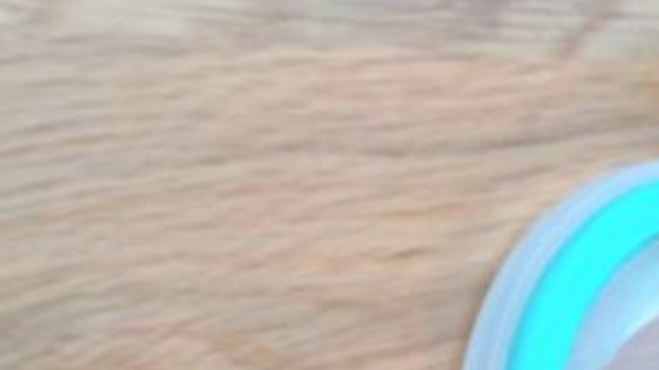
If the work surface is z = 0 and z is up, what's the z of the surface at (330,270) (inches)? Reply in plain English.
It's 0.0 inches up.
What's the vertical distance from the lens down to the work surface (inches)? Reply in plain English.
It's 5.0 inches up.
